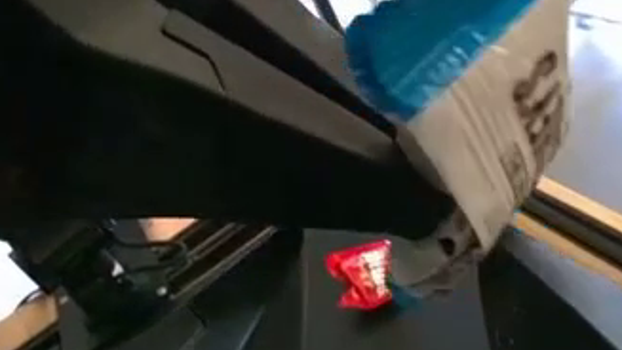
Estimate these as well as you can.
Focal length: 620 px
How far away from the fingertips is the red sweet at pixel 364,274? 45.0 cm
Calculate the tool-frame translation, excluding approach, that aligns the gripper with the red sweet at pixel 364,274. right 0.8 cm, then down 24.6 cm
